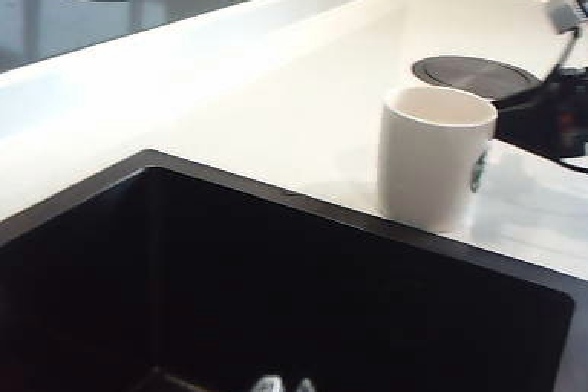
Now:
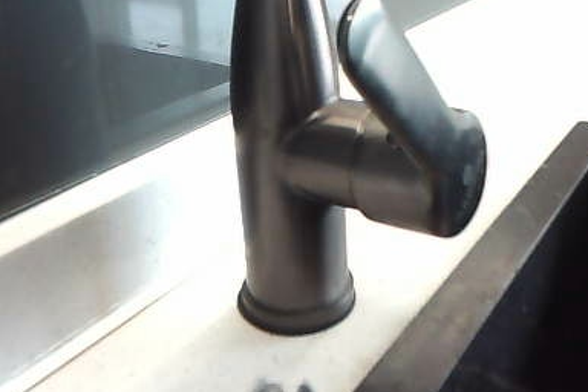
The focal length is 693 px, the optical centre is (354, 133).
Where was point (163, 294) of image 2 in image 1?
out of view
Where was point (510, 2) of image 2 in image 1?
[163, 42]
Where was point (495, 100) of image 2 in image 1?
[106, 125]
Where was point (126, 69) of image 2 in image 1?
out of view
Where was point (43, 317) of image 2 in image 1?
out of view
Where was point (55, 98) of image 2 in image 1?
out of view
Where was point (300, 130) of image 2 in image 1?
out of view
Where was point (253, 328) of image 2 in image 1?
out of view
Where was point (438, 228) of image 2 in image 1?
out of view
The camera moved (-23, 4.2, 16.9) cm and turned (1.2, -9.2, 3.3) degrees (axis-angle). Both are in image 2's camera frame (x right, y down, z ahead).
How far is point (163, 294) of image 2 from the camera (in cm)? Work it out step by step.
In image 1: out of view, so can't triangulate
Estimated depth ≈ 29.1 cm
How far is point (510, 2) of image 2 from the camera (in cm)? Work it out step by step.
In image 1: (163, 42)
Lens distortion: small
Corrected for the turn = (163, 42) rotated by (-1.2, 9.2, -3.3) degrees = (275, 67)
Shift in x = 275 − 510 = -235 px
Pixels from centre = 275 − 354 = -79 px
Depth = (focal length × move right − pixels from centre × move ahead) ÷ shift = (693 × (-23) − (-79) × 16.9) ÷ (-235) = (-15939 − (-1335.1)) ÷ (-235) = -14603.9 ÷ (-235) = 62.1 cm
